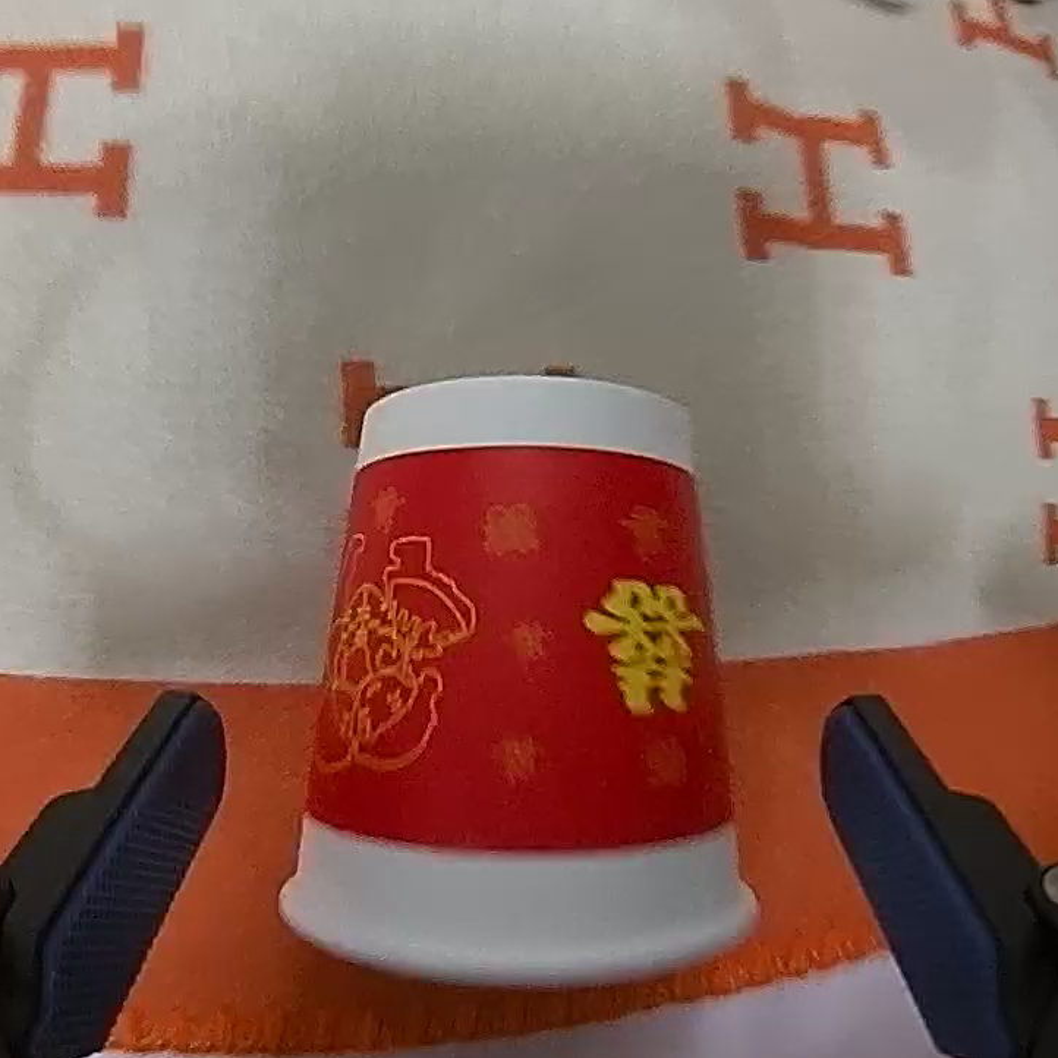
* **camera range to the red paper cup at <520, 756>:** 4in
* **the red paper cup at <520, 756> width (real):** 2in
